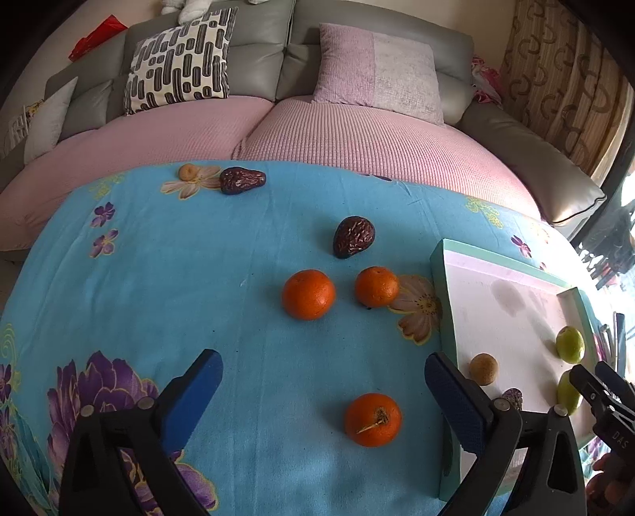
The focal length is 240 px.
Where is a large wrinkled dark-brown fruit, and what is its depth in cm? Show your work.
Position in the image: (353, 237)
Opposite edges: (344, 219), (359, 252)
Span in pixels = √((359 − 344)² + (252 − 219)²) = 36 px
True span ≈ 3.4 cm
Depth = focal length × true span ÷ span in pixels = 240 × 3.4 ÷ 36 = 22.7 cm
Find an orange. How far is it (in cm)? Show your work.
Position in the image: (309, 291)
Opposite edges: (281, 294), (335, 294)
Span in pixels = 335 − 281 = 54 px
True span ≈ 3.9 cm
Depth = focal length × true span ÷ span in pixels = 240 × 3.9 ÷ 54 = 17.3 cm
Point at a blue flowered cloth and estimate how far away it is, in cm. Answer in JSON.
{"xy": [149, 269], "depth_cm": 18.6}
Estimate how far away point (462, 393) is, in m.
0.074
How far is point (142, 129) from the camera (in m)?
0.385
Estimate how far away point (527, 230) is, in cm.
32.2
